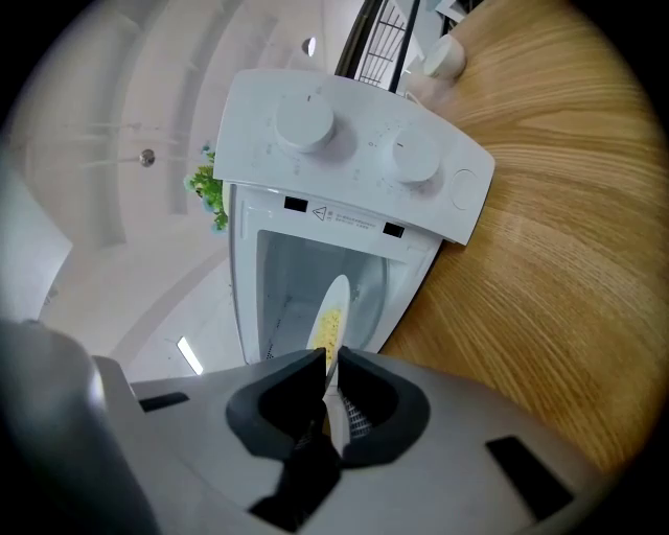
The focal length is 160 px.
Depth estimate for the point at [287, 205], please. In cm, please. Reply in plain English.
The point at [287, 205] sits 14.3 centimeters from the camera.
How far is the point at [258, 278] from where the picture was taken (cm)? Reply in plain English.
The point at [258, 278] appears at a camera distance of 18.8 centimeters.
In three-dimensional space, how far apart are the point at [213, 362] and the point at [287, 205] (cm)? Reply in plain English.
Straight-line distance, the point at [213, 362] to the point at [287, 205]: 506.7 centimeters.
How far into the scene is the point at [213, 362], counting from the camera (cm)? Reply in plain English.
In this image, the depth of the point at [213, 362] is roughly 324.1 centimeters.
